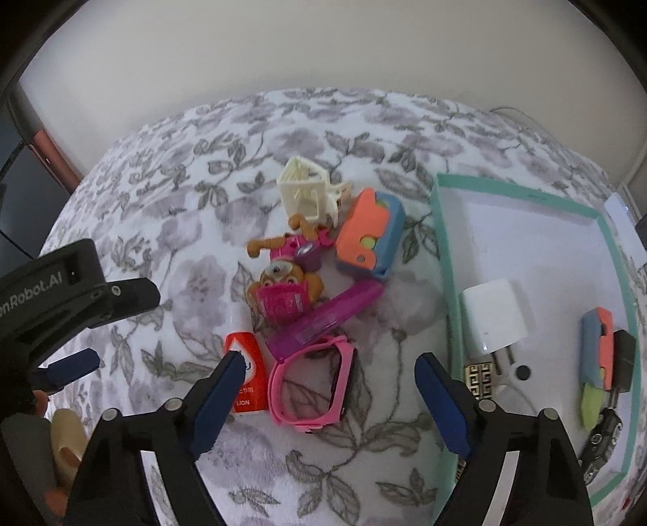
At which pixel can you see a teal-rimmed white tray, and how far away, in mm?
(445, 259), 157 mm

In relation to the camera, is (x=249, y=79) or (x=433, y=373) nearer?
(x=433, y=373)

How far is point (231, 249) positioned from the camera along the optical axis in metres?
0.202

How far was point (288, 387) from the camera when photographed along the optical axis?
15.2 centimetres

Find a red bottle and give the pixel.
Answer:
(250, 377)

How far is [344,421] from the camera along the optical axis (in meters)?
0.139

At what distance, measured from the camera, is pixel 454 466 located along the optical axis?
96 mm

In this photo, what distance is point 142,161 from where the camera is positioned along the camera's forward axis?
326 mm

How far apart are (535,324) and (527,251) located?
0.218 ft

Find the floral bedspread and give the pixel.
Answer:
(170, 227)

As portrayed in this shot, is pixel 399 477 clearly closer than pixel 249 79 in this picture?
Yes

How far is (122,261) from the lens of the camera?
221 millimetres

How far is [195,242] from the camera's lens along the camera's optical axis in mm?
212

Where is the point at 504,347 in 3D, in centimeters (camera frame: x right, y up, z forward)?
(11.1, -3.9, 12.4)

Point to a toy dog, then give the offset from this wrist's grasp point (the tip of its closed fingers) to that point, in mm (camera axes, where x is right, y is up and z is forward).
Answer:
(285, 283), offset (-26, 37, 16)

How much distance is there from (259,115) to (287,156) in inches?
5.73

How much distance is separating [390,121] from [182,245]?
28.2 centimetres

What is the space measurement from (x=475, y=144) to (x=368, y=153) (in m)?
0.143

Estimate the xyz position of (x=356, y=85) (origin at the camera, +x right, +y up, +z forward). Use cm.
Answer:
(5.0, 34.2, 32.3)

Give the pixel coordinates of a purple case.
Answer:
[324,320]

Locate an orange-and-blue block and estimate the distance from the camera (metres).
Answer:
(370, 239), 0.169 metres

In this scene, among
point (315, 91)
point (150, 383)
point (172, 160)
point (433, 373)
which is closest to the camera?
point (433, 373)

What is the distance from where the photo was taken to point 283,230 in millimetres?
204
